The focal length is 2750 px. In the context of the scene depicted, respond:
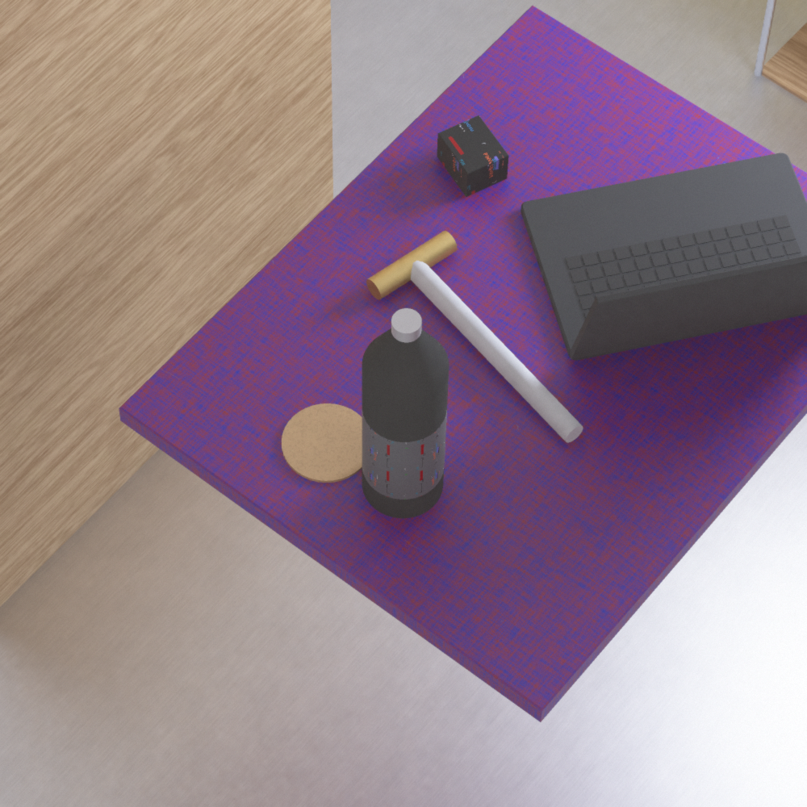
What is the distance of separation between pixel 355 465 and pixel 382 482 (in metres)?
0.09

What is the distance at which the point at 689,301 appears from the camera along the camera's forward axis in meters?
2.93

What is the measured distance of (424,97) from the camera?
437.1 centimetres

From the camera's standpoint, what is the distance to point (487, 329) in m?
3.05

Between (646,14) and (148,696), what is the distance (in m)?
1.45

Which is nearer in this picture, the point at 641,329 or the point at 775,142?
the point at 641,329

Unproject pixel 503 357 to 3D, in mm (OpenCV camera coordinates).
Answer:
(111, -50, 3025)

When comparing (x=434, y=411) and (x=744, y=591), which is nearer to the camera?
(x=434, y=411)

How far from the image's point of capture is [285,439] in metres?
2.99

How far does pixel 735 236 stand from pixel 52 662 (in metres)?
1.24

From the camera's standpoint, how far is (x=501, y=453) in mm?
2988

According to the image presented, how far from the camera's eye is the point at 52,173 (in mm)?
3301

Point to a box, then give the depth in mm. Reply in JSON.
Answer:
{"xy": [472, 156], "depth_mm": 3150}

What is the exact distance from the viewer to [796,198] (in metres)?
3.16

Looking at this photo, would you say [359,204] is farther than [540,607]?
Yes

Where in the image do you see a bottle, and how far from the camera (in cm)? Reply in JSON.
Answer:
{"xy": [403, 418], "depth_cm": 277.4}

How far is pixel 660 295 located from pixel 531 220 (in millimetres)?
305

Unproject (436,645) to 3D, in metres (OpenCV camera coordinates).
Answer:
(0.035, 0.254, 2.885)

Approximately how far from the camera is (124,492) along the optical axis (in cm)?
397.1
